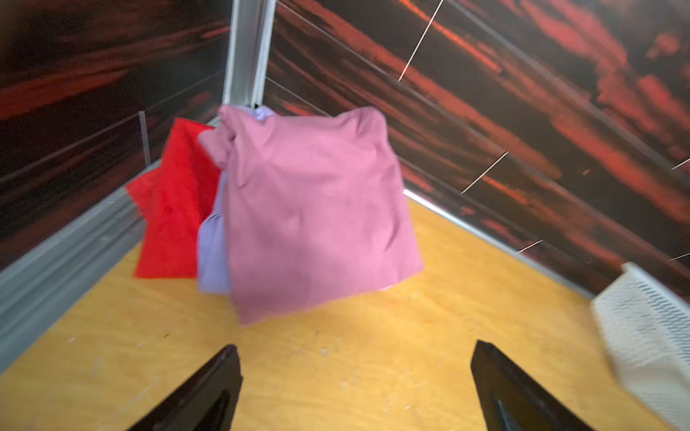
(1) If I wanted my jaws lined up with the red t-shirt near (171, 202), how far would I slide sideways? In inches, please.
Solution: Left by 6.4in.
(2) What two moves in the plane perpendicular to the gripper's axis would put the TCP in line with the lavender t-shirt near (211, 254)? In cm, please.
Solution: Left by 11.9cm, down by 3.2cm.
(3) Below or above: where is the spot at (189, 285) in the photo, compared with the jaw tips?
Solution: Above.
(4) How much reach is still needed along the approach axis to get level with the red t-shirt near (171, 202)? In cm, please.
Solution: ~14.0cm.
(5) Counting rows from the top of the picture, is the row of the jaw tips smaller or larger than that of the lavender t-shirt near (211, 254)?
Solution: Larger.
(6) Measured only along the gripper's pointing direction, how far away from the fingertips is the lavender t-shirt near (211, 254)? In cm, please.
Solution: ~10.8cm.
